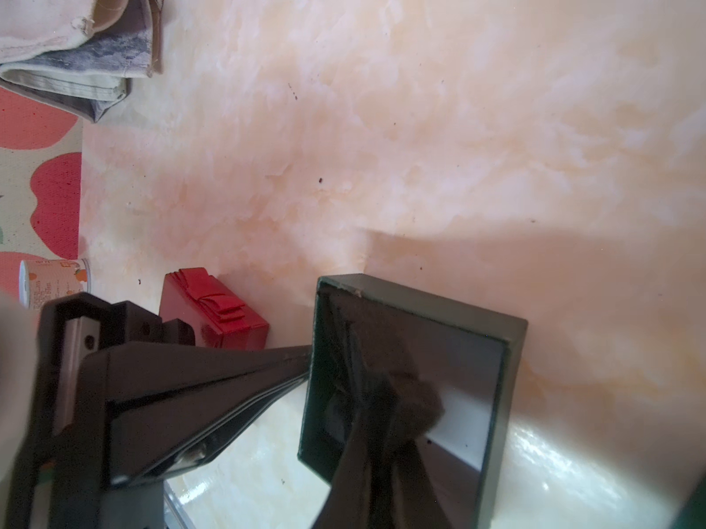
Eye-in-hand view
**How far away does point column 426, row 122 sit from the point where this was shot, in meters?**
Roughly 0.130 meters from the viewpoint.

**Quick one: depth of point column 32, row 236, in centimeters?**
Depth: 53.0 centimeters.

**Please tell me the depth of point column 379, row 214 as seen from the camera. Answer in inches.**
Looks like 5.8 inches.

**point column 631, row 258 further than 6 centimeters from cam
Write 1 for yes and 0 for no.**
1

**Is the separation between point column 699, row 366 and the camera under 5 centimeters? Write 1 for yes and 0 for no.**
0

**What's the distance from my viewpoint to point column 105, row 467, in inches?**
That's 3.5 inches.

